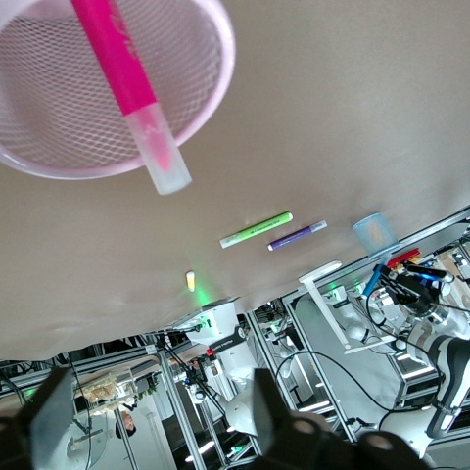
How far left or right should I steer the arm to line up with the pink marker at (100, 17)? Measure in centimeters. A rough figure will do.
2 cm left.

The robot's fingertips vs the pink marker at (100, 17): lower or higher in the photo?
Lower.

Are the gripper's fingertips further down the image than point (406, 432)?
No.

